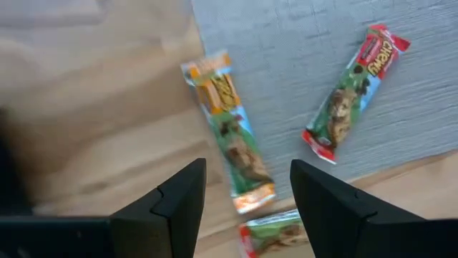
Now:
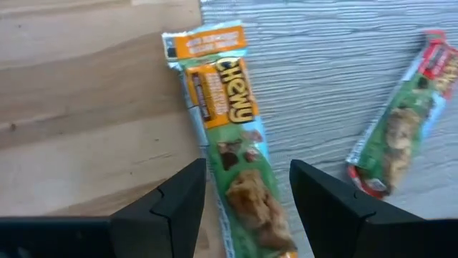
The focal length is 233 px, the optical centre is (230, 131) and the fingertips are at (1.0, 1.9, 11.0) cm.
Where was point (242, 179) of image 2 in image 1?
[233, 142]
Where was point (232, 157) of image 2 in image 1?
[226, 130]
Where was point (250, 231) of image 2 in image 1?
[239, 170]
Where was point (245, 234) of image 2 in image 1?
[237, 172]
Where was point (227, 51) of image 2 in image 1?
[219, 69]
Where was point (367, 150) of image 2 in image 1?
[317, 119]
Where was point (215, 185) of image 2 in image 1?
[217, 145]
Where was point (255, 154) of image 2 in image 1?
[238, 127]
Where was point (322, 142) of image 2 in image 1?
[289, 116]
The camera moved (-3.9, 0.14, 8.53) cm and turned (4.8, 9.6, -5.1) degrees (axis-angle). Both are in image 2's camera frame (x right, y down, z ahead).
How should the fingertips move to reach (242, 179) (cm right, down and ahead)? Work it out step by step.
In image 1: (233, 142)
Lens distortion: small
Corrected for the turn = (233, 142) rotated by (-4.8, -9.6, 5.1) degrees = (192, 160)
Shift in x = 192 - 242 = -50 px
Pixels from centre = 192 - 230 = -38 px
Depth = (focal length · move right - pixels from centre · move ahead) / shift = (233 · (-3.9) - (-38) · 8.53) / (-50) = (-908.7 - (-324.14)) / (-50) = -584.56 / (-50) = 11.7 cm
Right of the camera = (x - centre x) · depth / focal length = (242 - 230) · 11.7 / 233 = 0.6 cm
Down from the camera = (y - centre y) · depth / focal length = (179 - 131) · 11.7 / 233 = 2.4 cm
Offset = (right, down, depth) - fingertips = (0.6, 2.4, 11.7) - (1.0, 1.9, 11.0) = (-0.4, 0.5, 0.7) cm
If I closed now, would that point be between the fingertips? maybe
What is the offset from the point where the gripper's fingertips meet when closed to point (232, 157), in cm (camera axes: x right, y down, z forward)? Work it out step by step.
In image 1: (226, 130)
Lens distortion: small
Corrected for the turn = (226, 130) rotated by (-4.8, -9.6, 5.1) degrees = (186, 148)
Shift in x = 186 - 232 = -46 px
Pixels from centre = 186 - 230 = -44 px
Depth = (focal length · move right - pixels from centre · move ahead) / shift = (233 · (-3.9) - (-44) · 8.53) / (-46) = (-908.7 - (-375.32)) / (-46) = -533.38 / (-46) = 11.6 cm
Right of the camera = (x - centre x) · depth / focal length = (232 - 230) · 11.6 / 233 = 0.1 cm
Down from the camera = (y - centre y) · depth / focal length = (157 - 131) · 11.6 / 233 = 1.3 cm
Offset = (right, down, depth) - fingertips = (0.1, 1.3, 11.6) - (1.0, 1.9, 11.0) = (-0.9, -0.6, 0.6) cm
If I closed now, would that point be between the fingertips? maybe
